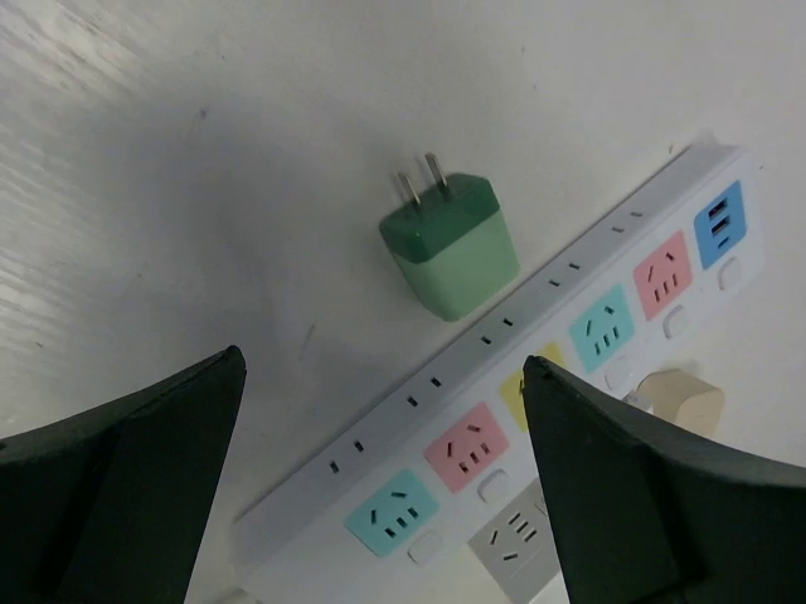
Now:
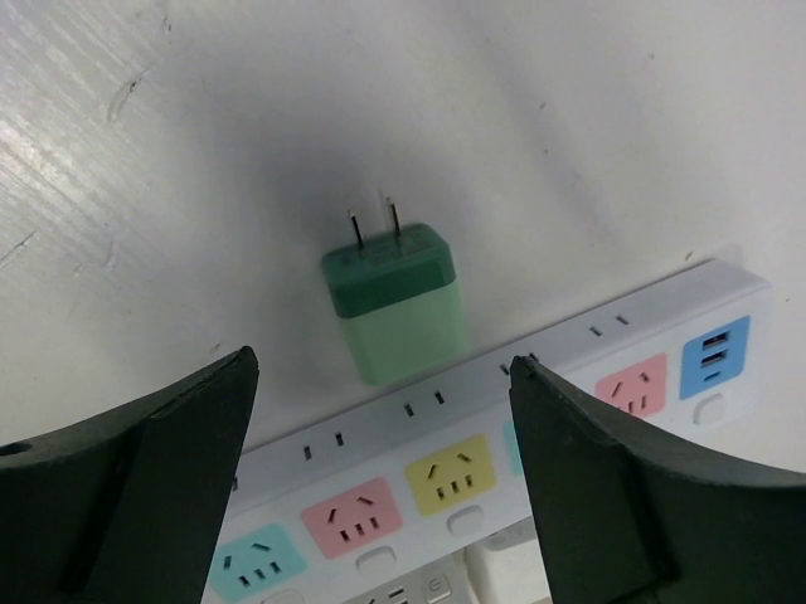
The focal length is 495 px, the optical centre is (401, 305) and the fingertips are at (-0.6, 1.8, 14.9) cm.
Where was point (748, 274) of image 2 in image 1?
[726, 148]
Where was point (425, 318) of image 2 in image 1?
[484, 248]
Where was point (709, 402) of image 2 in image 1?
[727, 266]
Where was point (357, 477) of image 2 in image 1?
[462, 407]
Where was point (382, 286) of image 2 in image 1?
[440, 229]
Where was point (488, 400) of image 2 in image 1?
[550, 311]
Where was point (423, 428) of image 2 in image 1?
[505, 349]
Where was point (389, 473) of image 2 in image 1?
[488, 396]
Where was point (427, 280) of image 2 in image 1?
[476, 214]
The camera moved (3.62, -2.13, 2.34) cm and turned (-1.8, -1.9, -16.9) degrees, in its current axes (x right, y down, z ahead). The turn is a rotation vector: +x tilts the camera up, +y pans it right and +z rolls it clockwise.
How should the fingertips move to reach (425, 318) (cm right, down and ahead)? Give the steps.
In image 1: (484, 248)
Lens distortion: small
Without the rotation = (484, 248) rotated by (1.8, 1.9, 16.9) degrees = (516, 261)
Shift in x = 516 - 425 = 91 px
Pixels from centre = 516 - 401 = 115 px
Depth = (focal length · move right - pixels from centre · move ahead) / shift = (495 · 3.62 - 115 · 2.34) / 91 = (1791.9 - 269.1) / 91 = 1522.8 / 91 = 16.7 cm
Right of the camera = (x - centre x) · depth / focal length = (425 - 401) · 16.7 / 495 = 0.8 cm
Down from the camera = (y - centre y) · depth / focal length = (318 - 305) · 16.7 / 495 = 0.4 cm
Offset = (right, down, depth) - fingertips = (0.8, 0.4, 16.7) - (-0.6, 1.8, 14.9) = (1.4, -1.4, 1.8) cm
Between the fingers? no
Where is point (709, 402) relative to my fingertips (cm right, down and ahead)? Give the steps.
In image 1: (727, 266)
Lens distortion: small
Without the rotation = (727, 266) rotated by (1.8, 1.9, 16.9) degrees = (750, 351)
Shift in y = 351 - 402 = -51 px
Pixels from centre = 351 - 305 = 46 px
Depth = (focal length · move down - pixels from centre · move ahead) / shift = (495 · (-2.13) - 46 · 2.34) / (-51) = (-1054.35 - 107.64) / (-51) = -1161.99 / (-51) = 22.8 cm
Right of the camera ≈ 14.4 cm
Down from the camera ≈ 4.5 cm
Offset = (right, down, depth) - fingertips = (14.4, 4.5, 22.8) - (-0.6, 1.8, 14.9) = (15.0, 2.7, 7.9) cm
Between the fingers? no
